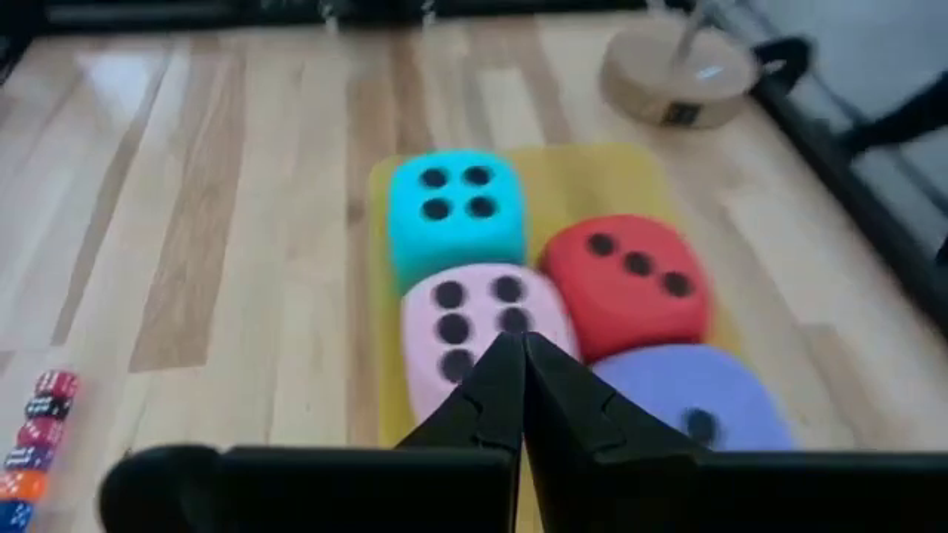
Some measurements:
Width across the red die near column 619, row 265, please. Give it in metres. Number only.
0.077
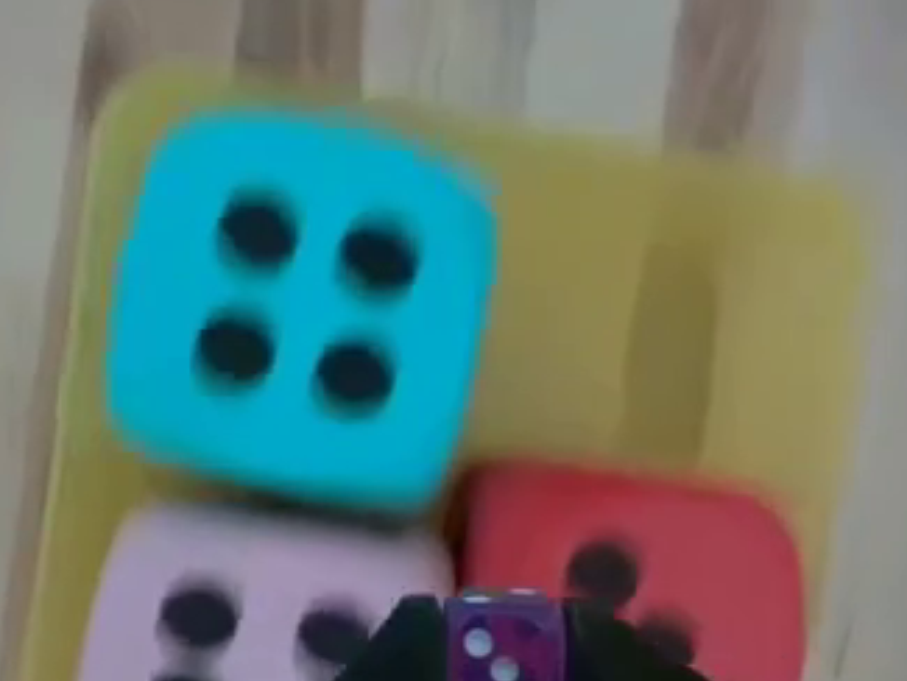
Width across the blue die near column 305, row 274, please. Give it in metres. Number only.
0.078
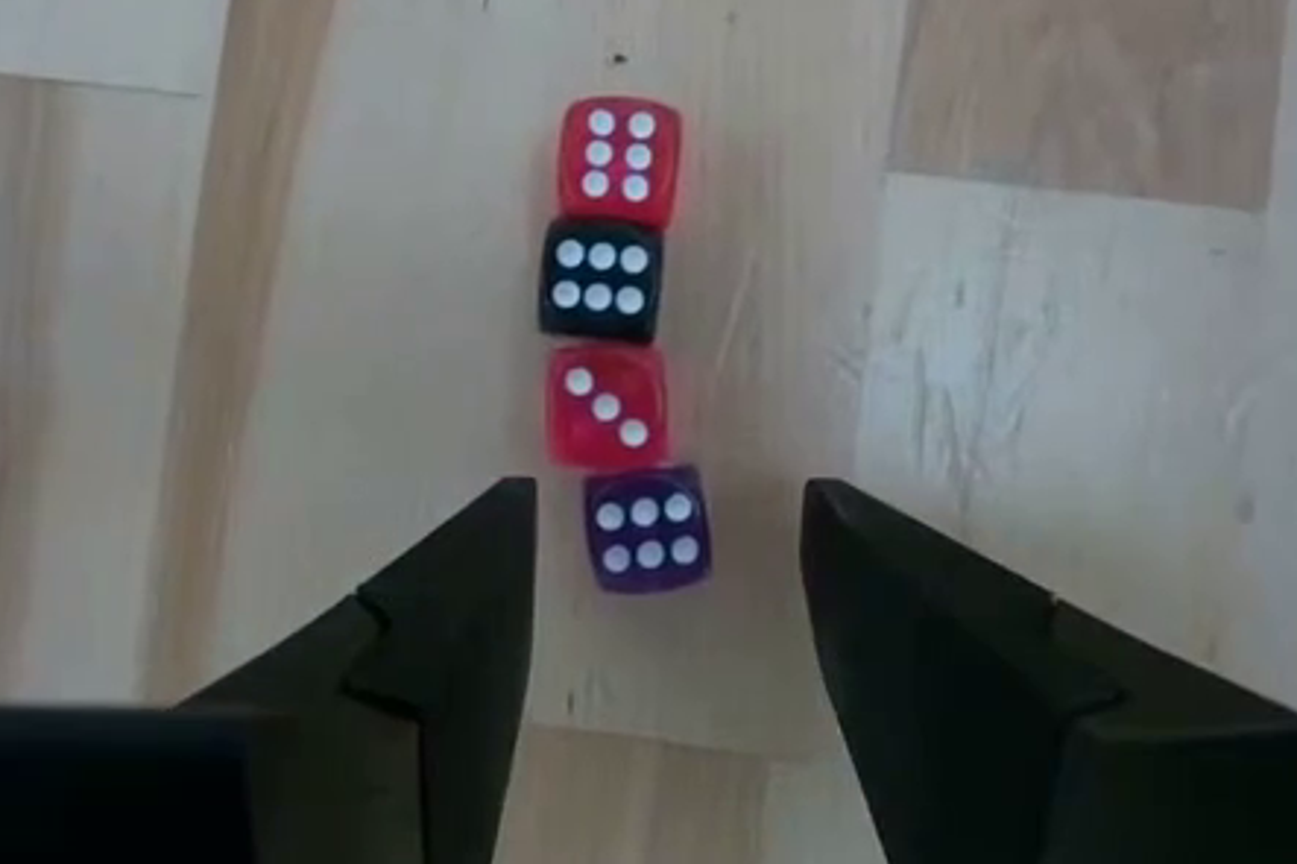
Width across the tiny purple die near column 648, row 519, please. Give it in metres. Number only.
0.013
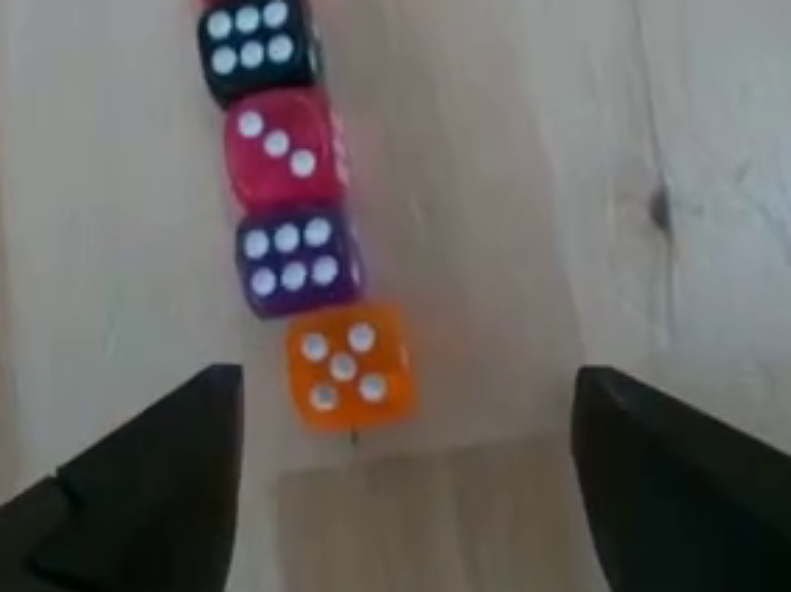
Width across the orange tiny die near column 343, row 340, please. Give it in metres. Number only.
0.014
